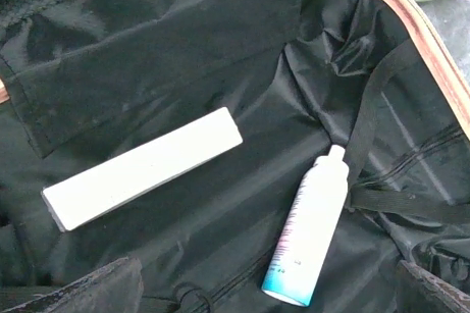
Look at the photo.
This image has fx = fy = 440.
The side of the gripper that the bottle is on is the right.
The bottle lies ahead of the gripper tips, along the gripper axis, by 18.2 cm.
